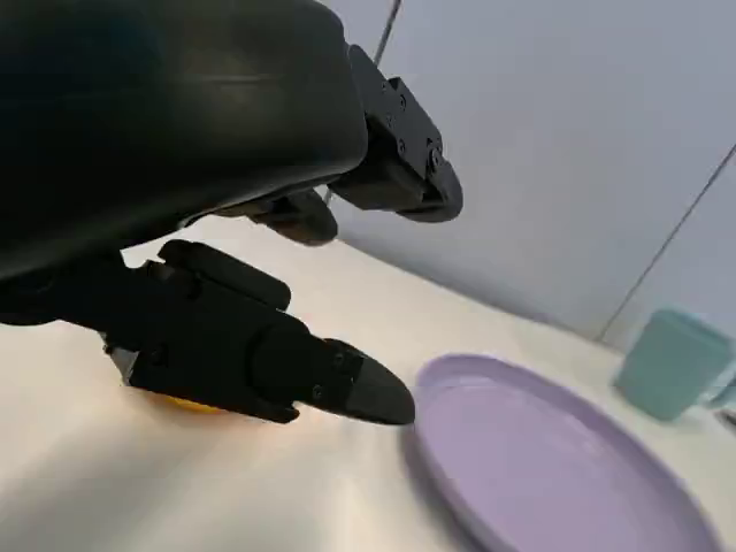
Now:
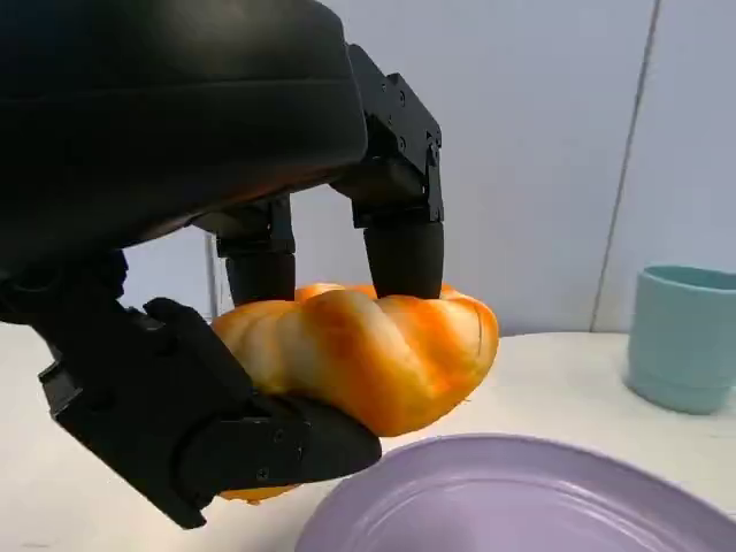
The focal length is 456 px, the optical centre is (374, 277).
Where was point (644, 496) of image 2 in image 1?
[609, 436]
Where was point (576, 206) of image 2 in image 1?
[629, 246]
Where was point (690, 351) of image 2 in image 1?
[669, 375]
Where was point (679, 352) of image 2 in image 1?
[661, 373]
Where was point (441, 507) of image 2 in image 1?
[486, 398]
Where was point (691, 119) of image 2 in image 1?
out of view
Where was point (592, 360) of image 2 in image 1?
[593, 361]
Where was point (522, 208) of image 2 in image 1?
[589, 232]
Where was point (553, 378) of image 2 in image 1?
[564, 361]
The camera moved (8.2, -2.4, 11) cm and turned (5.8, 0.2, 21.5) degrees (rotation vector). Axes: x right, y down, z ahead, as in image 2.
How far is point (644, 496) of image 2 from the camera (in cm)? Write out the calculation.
In image 1: (609, 436)
Lens distortion: small
Corrected for the turn = (609, 436) rotated by (-5.8, -0.2, -21.5) degrees = (666, 387)
Disparity in y = 387 - 496 = -109 px
Pixels from centre = 387 - 277 = 110 px
Depth = (focal length × move down - pixels from centre × move ahead) / disparity = (456 × (-2.4) - 110 × 11) / (-109) = (-1094.4 - 1210) / (-109) = -2304.4 / (-109) = 21.1 cm
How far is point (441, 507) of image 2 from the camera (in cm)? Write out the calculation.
In image 1: (486, 398)
Lens distortion: small
Corrected for the turn = (486, 398) rotated by (-5.8, -0.2, -21.5) degrees = (534, 396)
Disparity in y = 396 - 507 = -111 px
Pixels from centre = 396 - 277 = 119 px
Depth = (focal length × move down - pixels from centre × move ahead) / disparity = (456 × (-2.4) - 119 × 11) / (-111) = (-1094.4 - 1309) / (-111) = -2403.4 / (-111) = 21.7 cm
